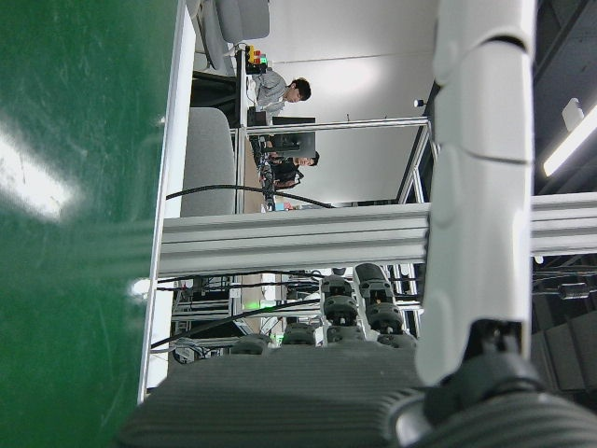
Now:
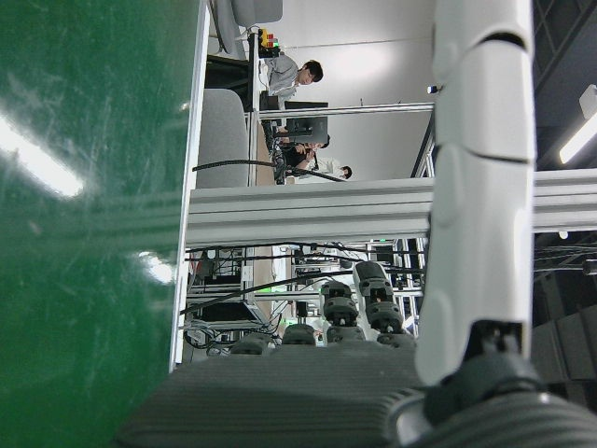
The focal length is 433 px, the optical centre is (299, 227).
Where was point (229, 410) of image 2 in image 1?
on the gripper
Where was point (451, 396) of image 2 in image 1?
on the gripper
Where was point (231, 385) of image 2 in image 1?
on the gripper
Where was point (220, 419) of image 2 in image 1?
on the gripper
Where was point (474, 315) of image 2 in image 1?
on the gripper
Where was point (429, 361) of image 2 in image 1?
on the gripper
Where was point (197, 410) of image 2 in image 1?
on the gripper
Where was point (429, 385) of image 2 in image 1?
on the gripper
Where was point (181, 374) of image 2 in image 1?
on the gripper
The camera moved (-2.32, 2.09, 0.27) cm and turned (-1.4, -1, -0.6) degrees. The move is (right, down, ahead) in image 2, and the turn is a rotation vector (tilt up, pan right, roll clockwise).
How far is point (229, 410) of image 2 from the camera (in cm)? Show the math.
Match in image 1: it moves with the camera, so can't triangulate
Depth by eye ≈ 7.2 cm
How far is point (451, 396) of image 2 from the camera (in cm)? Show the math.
Match in image 1: it moves with the camera, so can't triangulate
Depth by eye ≈ 6.2 cm
